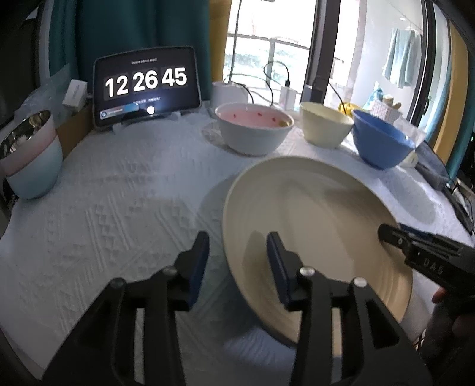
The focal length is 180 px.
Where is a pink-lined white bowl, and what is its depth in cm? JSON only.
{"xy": [254, 130], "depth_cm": 21.6}
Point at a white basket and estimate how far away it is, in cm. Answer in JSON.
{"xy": [380, 110], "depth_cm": 42.9}
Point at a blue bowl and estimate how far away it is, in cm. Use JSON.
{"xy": [383, 146], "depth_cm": 24.0}
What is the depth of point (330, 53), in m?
0.433
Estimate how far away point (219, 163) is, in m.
0.245
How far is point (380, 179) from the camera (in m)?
0.264
